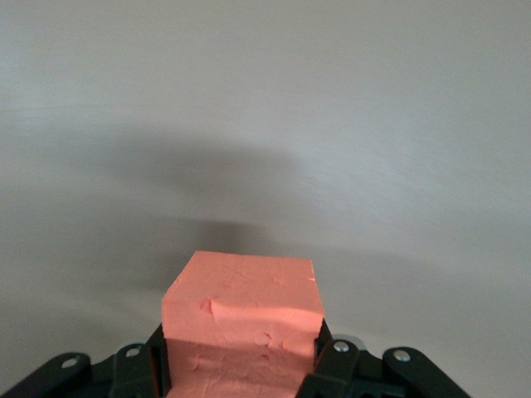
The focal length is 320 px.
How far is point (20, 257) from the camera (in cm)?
26.6
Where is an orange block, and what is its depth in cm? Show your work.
Pixel: (242, 315)
Endpoints: (163, 324), (320, 324)
Size in the image = 320 - 163 = 157 px
Physical size ~ 5.9 cm
Depth = focal length * physical size / size in the image = 320 * 5.9 / 157 = 12.0 cm
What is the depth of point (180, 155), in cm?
25.3
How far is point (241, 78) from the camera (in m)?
0.24
